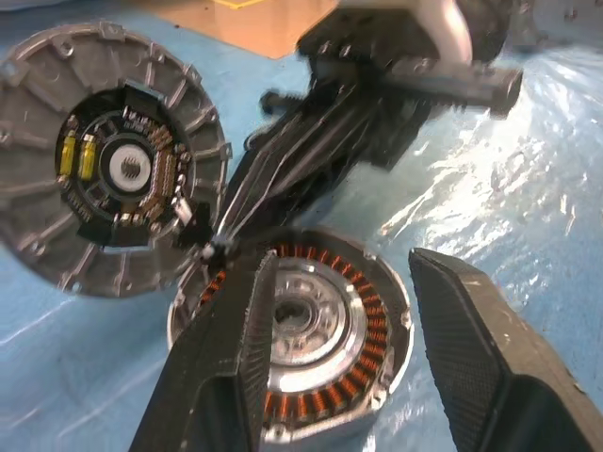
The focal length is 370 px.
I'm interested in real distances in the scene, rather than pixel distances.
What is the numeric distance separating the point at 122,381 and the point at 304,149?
12.1cm

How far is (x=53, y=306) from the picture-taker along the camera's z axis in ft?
0.578

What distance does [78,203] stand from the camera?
0.116 metres

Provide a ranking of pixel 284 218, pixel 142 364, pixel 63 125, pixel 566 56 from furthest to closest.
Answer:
pixel 566 56
pixel 142 364
pixel 284 218
pixel 63 125

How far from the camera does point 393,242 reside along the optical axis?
0.219m

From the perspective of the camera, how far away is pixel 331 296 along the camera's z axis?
0.154m

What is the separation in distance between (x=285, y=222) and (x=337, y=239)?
1.55 inches

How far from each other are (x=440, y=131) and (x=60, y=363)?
302 mm

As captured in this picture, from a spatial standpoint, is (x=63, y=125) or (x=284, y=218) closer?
(x=63, y=125)

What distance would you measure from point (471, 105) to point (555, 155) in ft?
0.735

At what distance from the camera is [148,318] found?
0.574ft

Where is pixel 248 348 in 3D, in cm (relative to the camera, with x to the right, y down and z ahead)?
(-1.0, 2.2, 6.9)

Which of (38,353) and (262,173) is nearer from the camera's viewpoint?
(262,173)

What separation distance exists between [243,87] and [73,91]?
0.834ft

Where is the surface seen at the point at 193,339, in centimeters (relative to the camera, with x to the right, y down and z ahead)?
(-2.0, 2.0, 6.8)

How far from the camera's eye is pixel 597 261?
8.45 inches

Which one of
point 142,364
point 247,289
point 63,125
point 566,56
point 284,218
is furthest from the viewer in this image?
point 566,56

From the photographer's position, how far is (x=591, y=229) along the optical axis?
23.4cm

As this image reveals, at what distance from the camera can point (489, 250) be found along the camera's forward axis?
217 millimetres

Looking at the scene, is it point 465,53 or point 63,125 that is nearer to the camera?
point 63,125

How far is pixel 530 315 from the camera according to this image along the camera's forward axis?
0.612 feet

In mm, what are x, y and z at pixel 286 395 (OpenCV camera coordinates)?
(-5, 57, 126)
